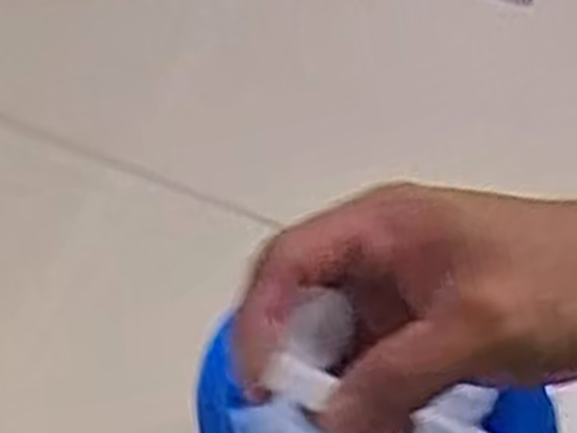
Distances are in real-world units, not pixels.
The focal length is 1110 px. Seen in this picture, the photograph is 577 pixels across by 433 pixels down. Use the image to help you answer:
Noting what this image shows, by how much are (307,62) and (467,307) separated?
76.4 cm

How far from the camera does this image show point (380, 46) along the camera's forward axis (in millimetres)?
1169

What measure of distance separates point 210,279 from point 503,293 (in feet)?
1.167

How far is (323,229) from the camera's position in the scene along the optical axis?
0.387 metres

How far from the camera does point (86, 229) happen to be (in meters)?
0.684

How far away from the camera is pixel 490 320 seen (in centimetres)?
36.5

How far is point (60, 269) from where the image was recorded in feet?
2.229

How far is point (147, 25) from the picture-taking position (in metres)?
0.965

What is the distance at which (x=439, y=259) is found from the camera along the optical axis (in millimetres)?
372

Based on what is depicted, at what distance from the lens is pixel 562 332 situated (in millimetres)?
374

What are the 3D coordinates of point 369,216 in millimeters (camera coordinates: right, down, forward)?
(26, 0, 386)

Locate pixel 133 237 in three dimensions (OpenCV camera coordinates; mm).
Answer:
(-97, 13, 690)

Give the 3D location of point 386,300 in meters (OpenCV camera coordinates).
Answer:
(0.033, 0.029, 0.404)

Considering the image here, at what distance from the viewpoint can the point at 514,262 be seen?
37.4 cm
